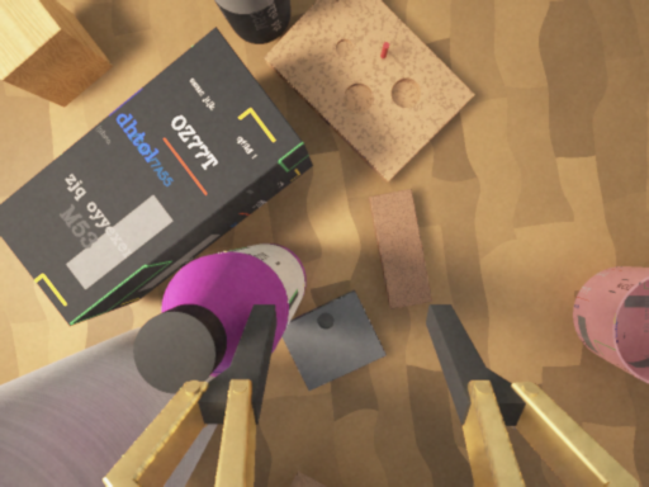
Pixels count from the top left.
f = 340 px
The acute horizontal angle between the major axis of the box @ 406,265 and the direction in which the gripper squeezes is 79°.
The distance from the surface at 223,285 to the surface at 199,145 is 103 mm.
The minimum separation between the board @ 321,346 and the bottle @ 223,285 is 6 mm.
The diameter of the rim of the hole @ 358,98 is 23 mm.
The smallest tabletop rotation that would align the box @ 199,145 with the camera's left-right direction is 37°.
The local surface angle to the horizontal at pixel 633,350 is 0°.
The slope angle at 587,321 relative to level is 87°.
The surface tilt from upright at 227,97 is 90°.
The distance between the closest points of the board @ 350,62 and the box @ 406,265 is 9 mm.
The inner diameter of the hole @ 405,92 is 23 mm.
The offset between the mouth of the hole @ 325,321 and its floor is 6 mm.
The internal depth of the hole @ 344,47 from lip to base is 4 mm.
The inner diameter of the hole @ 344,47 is 14 mm.
